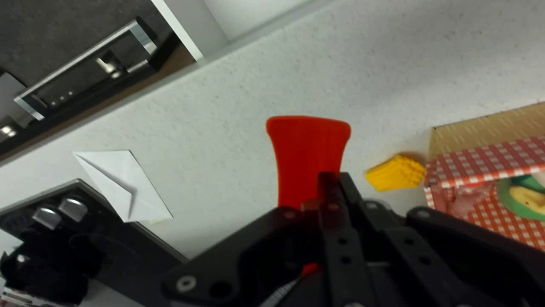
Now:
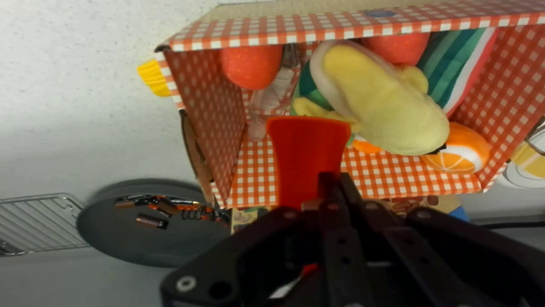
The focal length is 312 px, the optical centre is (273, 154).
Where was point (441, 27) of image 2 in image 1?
out of view
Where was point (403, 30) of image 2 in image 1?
out of view
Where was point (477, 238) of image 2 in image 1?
on the gripper
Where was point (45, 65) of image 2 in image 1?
hidden
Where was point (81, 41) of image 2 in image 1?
hidden
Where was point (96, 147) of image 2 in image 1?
hidden
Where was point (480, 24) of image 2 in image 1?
out of view
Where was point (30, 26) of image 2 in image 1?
hidden
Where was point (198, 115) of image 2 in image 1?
hidden
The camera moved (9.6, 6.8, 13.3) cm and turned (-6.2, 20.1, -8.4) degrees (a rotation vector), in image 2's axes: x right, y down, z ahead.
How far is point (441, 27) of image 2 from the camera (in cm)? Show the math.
In image 1: out of view, so can't triangulate
Depth ~ 17.5 cm
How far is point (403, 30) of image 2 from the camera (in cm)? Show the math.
In image 1: out of view, so can't triangulate
Depth ~ 17.5 cm
